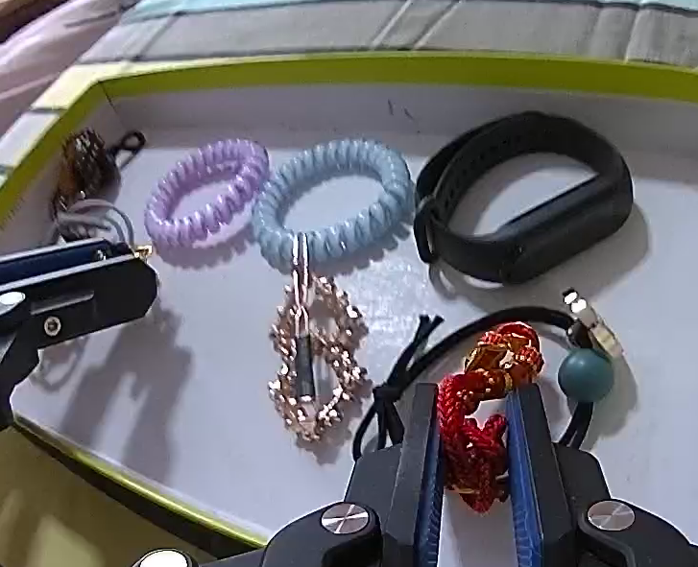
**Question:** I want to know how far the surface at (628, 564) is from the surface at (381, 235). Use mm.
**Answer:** 130 millimetres.

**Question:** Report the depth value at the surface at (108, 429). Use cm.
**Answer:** 17.4 centimetres.

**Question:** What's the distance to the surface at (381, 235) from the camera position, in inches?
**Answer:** 7.1 inches.

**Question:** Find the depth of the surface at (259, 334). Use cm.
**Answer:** 17.7 centimetres.

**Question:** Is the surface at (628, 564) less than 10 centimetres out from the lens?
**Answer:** Yes.

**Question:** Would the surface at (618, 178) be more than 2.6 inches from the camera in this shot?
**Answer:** Yes.

